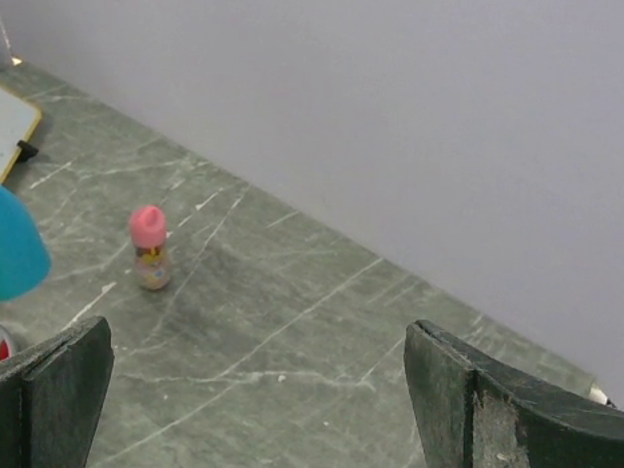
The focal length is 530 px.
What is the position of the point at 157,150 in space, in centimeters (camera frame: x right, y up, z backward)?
(-26.0, 13.9, -87.4)

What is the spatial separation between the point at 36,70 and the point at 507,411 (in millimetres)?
1093

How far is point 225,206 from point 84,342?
700 millimetres

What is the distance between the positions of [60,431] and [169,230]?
679mm

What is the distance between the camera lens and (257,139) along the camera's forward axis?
0.788 meters

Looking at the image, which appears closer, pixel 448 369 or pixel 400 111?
pixel 448 369

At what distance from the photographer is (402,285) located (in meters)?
0.766

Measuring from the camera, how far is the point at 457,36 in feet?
1.796

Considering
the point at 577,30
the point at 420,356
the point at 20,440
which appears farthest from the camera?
the point at 577,30

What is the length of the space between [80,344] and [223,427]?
1.675 feet

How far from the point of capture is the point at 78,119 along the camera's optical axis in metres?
0.896

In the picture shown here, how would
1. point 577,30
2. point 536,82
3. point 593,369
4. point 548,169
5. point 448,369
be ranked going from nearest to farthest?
1. point 448,369
2. point 577,30
3. point 536,82
4. point 548,169
5. point 593,369

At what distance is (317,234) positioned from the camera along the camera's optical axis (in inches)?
31.69

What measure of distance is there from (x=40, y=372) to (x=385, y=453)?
0.567 meters

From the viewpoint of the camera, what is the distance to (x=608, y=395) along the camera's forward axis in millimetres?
721

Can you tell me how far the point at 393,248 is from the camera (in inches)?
30.51

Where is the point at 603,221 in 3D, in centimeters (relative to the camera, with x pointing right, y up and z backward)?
(31.0, 1.3, -57.9)

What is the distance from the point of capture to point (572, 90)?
519mm

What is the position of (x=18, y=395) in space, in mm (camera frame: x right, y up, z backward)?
(-52, -28, -88)

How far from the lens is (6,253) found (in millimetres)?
431

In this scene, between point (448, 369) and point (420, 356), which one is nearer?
point (448, 369)

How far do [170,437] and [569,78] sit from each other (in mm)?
550

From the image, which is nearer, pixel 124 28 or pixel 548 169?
pixel 548 169
